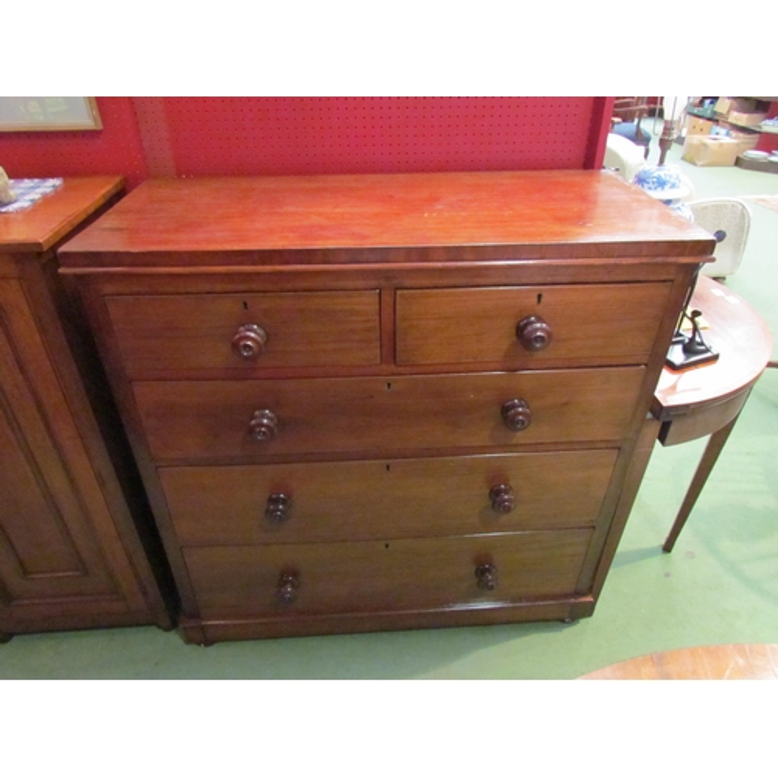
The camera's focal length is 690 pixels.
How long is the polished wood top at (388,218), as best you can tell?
Around 1.15 m long.

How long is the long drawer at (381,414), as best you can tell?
Around 0.94 m long.

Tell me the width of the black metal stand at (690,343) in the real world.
Roughly 0.10 m.

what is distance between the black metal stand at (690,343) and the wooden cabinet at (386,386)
It comes to 0.71 m.

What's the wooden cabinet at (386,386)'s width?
Close to 1.03 m.

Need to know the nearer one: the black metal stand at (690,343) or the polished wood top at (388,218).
Closer: the polished wood top

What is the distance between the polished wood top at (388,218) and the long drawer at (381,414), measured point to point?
I'd say 0.37 m.

